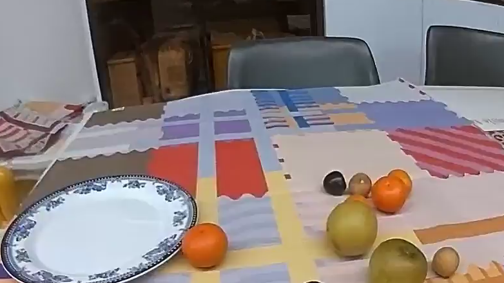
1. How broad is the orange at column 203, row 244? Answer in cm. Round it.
About 4 centimeters.
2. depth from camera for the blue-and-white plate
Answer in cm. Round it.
About 41 centimeters.
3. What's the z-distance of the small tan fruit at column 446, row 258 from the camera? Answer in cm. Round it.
About 30 centimeters.
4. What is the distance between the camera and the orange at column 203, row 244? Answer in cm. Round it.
About 34 centimeters.
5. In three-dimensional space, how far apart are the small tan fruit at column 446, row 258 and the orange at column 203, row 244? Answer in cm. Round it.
About 21 centimeters.
